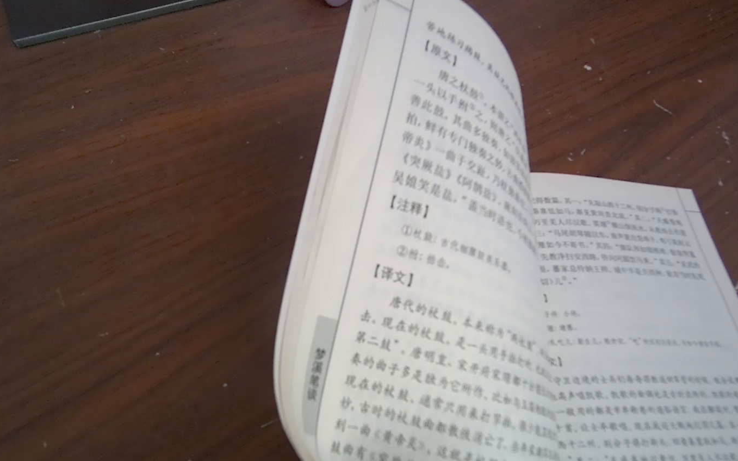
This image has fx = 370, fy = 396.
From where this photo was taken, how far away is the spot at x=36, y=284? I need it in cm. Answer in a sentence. The distance from the camera to the spot at x=36, y=284 is 14.6 cm.
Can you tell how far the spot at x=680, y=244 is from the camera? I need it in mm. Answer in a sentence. Seen from the camera, the spot at x=680, y=244 lies at a depth of 204 mm.
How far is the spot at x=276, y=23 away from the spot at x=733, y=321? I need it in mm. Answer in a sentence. Measured in 3D, the distance from the spot at x=276, y=23 to the spot at x=733, y=321 is 290 mm.
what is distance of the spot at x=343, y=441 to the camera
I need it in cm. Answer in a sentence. Seen from the camera, the spot at x=343, y=441 lies at a depth of 9.4 cm.
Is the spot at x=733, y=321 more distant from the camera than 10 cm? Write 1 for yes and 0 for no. 1
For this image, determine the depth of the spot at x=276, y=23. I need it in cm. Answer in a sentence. The spot at x=276, y=23 is at a depth of 24.1 cm.
